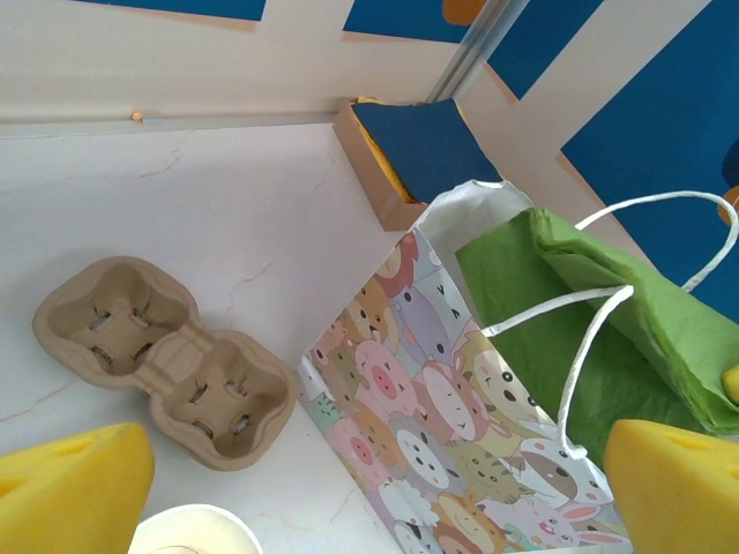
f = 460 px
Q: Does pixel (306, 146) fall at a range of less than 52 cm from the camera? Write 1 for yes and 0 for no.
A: 0
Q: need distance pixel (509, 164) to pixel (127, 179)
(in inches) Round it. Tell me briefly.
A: A straight line from pixel (509, 164) to pixel (127, 179) would be 24 in long.
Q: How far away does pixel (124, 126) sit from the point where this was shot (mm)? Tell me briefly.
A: The distance between the lens and pixel (124, 126) is 542 mm.
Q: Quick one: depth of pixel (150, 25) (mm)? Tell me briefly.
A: Measured from the camera, pixel (150, 25) is 486 mm away.
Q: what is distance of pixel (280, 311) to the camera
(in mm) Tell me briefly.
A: Relative to the camera, pixel (280, 311) sits at a depth of 498 mm.
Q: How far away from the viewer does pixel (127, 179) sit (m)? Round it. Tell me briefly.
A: Seen from the camera, pixel (127, 179) lies at a depth of 0.50 m.
